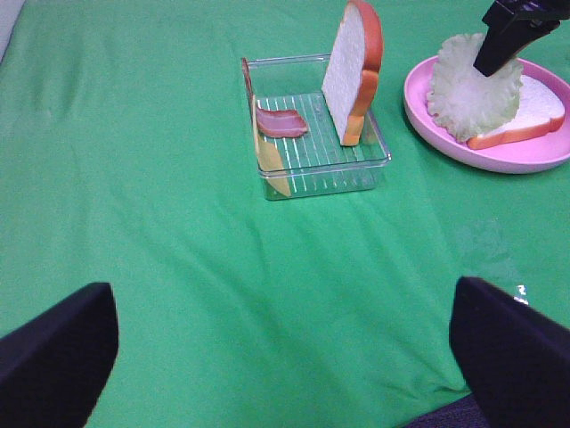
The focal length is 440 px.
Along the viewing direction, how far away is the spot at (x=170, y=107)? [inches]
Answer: Around 22.0 in.
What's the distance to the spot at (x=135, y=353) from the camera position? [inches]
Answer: It's roughly 14.2 in from the lens.
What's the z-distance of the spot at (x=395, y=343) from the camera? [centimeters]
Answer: Roughly 36.7 cm.
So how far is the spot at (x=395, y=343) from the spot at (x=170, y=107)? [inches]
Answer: approx 15.1 in
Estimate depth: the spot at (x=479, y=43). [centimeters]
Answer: About 46.9 cm from the camera.
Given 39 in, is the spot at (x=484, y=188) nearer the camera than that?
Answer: yep
